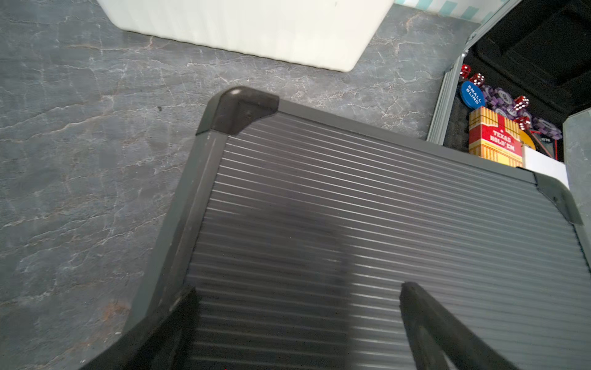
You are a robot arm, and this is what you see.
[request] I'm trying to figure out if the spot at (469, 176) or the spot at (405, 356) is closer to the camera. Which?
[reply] The spot at (405, 356) is closer to the camera.
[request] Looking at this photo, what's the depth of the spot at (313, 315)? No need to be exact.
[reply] Somewhere near 12 cm.
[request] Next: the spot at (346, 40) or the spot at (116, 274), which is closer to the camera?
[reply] The nearer one is the spot at (116, 274).
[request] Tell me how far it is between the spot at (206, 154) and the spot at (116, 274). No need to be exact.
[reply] About 15 cm, straight-line.
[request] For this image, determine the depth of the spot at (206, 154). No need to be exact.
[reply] Roughly 13 cm from the viewpoint.
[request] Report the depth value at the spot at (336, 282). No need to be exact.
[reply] It's about 13 cm away.
